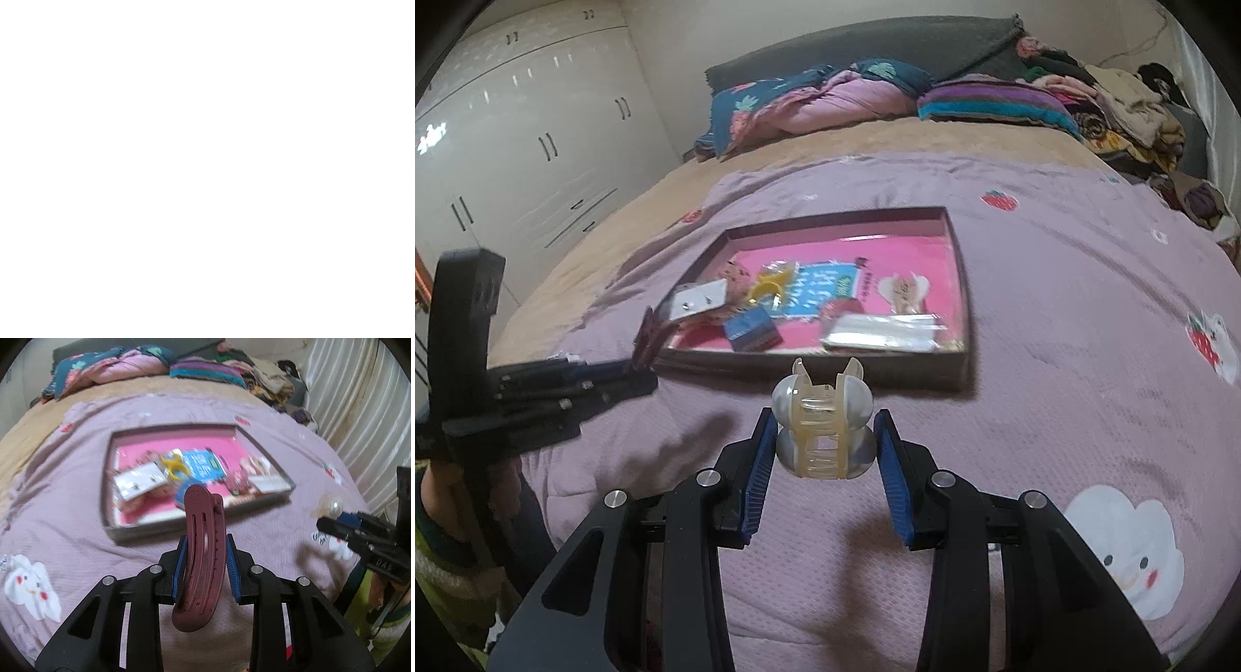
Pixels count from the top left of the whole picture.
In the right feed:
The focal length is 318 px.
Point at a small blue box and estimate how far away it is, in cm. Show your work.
Location: (753, 331)
Opposite edges: (728, 341), (773, 320)
Apparent size = sqrt((773 - 728)^2 + (341 - 320)^2) = 50 px
True size: about 4.2 cm
Depth = focal length * true size / apparent size = 318 * 4.2 / 50 = 26.7 cm
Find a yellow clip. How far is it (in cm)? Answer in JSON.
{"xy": [766, 288], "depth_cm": 32.3}
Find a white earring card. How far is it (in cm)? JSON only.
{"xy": [696, 303], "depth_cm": 30.0}
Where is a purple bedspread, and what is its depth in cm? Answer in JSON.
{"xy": [1061, 290], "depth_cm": 23.9}
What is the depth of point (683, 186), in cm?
102.7
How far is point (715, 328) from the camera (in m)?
0.32
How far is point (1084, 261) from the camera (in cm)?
25.3
